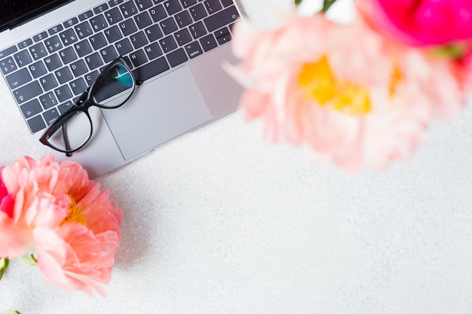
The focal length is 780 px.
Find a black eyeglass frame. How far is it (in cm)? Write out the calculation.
Location: (84, 108)
Endpoints: (49, 146), (127, 63)
Apparent span = sqrt((127 - 49)^2 + (146 - 63)^2) = 114 px
Physical span ≈ 12.5 cm
Distance from the camera = focal length * physical span / apparent span = 780 * 12.5 / 114 = 85.5 cm
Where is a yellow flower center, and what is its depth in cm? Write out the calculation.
Location: (333, 89)
Endpoints: (301, 71), (369, 111)
Apparent span = sqrt((369 - 301)^2 + (111 - 71)^2) = 79 px
Physical span ≈ 5.7 cm
Distance from the camera = focal length * physical span / apparent span = 780 * 5.7 / 79 = 56.3 cm
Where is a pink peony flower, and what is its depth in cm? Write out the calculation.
Location: (341, 89)
Endpoints: (225, 66), (454, 114)
Apparent span = sqrt((454 - 225)^2 + (114 - 66)^2) = 234 px
Physical span ≈ 16.2 cm
Distance from the camera = focal length * physical span / apparent span = 780 * 16.2 / 234 = 54.0 cm
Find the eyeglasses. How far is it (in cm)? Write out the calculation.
Location: (79, 114)
Endpoints: (52, 147), (129, 68)
Apparent span = sqrt((129 - 52)^2 + (147 - 68)^2) = 110 px
Physical span ≈ 12.3 cm
Distance from the camera = focal length * physical span / apparent span = 780 * 12.3 / 110 = 87.2 cm
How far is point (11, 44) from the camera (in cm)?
87.1
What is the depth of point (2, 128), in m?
0.89
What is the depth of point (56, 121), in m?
0.86
